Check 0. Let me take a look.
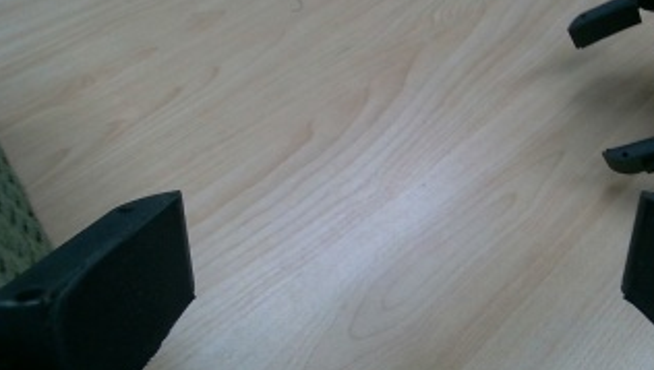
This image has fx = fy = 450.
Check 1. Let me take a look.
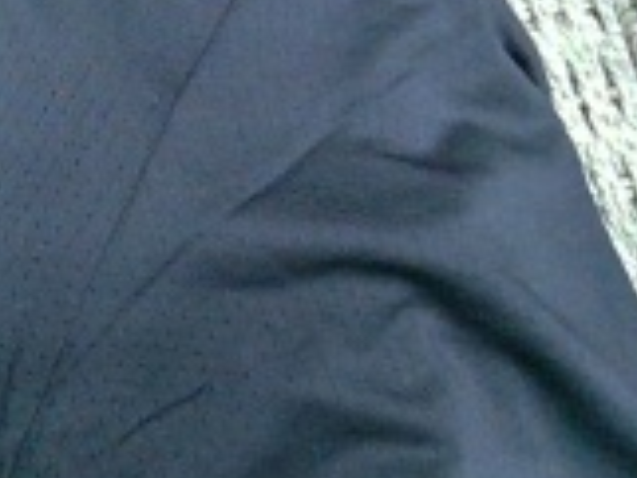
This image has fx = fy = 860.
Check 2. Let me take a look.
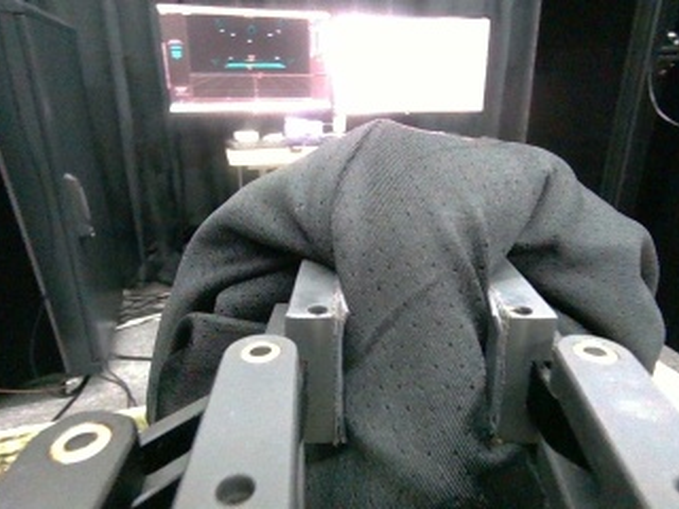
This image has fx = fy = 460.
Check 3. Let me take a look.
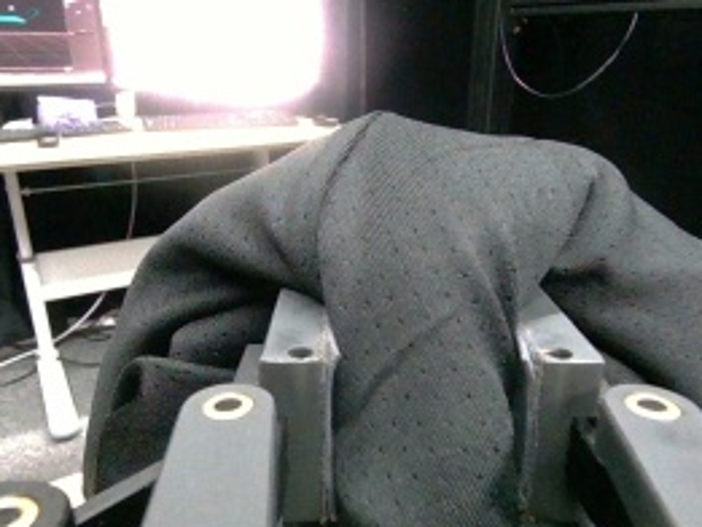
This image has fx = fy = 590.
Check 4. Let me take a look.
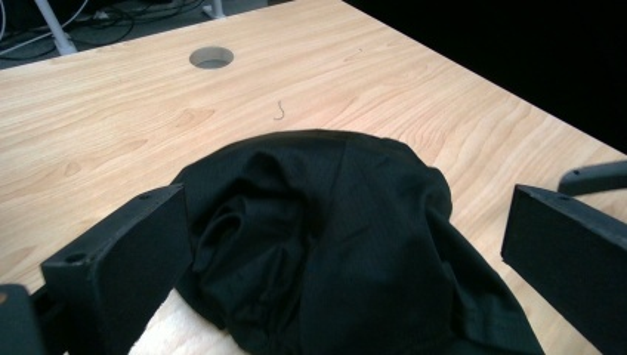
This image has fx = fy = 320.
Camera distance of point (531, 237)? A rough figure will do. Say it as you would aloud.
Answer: eighty millimetres
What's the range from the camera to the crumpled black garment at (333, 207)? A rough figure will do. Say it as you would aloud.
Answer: one hundred sixty-one millimetres
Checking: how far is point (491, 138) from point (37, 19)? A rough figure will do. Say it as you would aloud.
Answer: one thousand nine hundred thirty-three millimetres
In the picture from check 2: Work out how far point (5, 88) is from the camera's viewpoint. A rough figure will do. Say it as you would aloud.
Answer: one thousand sixty-three millimetres
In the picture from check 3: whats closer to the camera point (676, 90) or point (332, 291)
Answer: point (332, 291)
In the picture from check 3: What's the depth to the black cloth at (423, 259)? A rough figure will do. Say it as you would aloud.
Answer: eighty-eight millimetres
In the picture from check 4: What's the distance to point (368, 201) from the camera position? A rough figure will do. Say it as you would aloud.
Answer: one hundred sixty-one millimetres
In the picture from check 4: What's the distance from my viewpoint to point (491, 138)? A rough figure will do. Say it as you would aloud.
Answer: three hundred sixteen millimetres
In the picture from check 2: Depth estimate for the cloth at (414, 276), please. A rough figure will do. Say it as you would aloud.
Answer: eighty-five millimetres
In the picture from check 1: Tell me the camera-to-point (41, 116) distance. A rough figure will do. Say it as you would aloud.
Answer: one hundred fifty millimetres
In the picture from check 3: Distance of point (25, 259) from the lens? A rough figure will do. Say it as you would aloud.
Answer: one thousand six hundred one millimetres
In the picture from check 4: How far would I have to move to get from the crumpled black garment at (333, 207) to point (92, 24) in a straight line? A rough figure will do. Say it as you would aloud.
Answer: two thousand twenty-five millimetres
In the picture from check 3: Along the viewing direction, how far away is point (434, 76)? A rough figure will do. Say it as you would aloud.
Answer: one thousand four hundred thirty-five millimetres
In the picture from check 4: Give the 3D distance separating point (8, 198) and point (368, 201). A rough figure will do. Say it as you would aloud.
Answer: two hundred fifty-seven millimetres
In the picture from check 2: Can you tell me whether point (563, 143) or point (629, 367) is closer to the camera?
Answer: point (629, 367)
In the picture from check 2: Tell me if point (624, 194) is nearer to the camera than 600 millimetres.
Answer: no
